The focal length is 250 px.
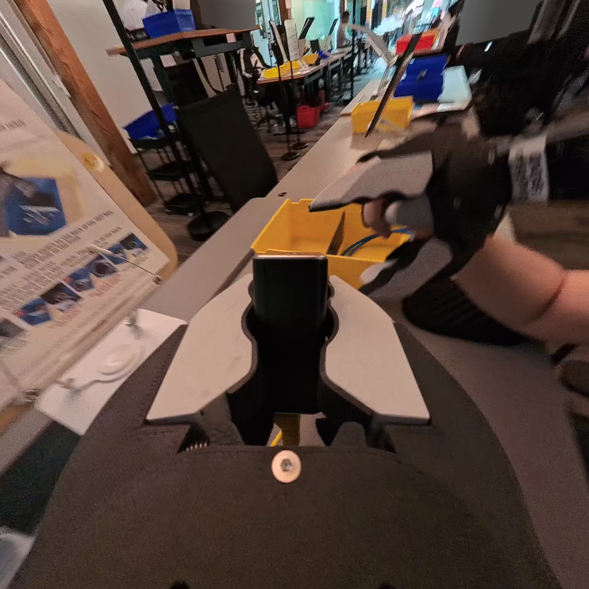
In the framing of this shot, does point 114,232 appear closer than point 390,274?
No

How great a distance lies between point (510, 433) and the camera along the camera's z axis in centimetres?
30.9

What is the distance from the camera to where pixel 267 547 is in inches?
1.58

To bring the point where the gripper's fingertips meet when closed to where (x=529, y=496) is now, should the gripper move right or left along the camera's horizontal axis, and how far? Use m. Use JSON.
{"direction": "right", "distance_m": 0.254}

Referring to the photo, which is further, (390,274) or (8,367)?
(8,367)

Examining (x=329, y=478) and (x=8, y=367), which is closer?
(x=329, y=478)

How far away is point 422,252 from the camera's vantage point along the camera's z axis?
18.7 cm

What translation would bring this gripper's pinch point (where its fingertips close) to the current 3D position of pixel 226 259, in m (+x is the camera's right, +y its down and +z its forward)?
(-0.177, -0.081, 0.501)

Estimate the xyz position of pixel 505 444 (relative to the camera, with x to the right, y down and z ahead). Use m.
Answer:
(0.257, 0.183, 0.301)

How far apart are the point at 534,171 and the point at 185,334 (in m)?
0.23

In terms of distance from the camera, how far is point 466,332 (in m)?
0.40

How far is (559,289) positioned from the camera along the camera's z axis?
1.047ft

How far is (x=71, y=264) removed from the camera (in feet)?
1.04

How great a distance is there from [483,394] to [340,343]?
379 millimetres

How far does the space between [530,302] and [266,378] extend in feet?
1.29

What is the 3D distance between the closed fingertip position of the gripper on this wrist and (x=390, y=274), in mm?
83

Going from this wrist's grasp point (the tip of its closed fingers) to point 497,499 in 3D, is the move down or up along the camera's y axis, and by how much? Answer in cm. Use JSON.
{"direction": "down", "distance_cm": 4.9}

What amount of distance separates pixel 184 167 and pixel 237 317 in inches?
84.66

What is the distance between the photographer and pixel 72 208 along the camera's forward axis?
1.054 feet

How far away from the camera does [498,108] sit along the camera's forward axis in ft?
4.96

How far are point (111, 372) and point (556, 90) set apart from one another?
2.47m

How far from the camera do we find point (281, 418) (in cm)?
10.8

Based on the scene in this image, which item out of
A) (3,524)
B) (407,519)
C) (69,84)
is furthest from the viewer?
(69,84)

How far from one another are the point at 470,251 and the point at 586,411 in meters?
1.20

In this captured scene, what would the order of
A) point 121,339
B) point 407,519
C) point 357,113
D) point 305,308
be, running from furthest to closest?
point 357,113
point 121,339
point 305,308
point 407,519

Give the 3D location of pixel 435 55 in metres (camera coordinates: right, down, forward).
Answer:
(1.521, -2.589, 2.672)

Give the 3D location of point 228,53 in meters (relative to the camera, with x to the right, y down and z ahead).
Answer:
(-0.672, -2.456, 2.522)
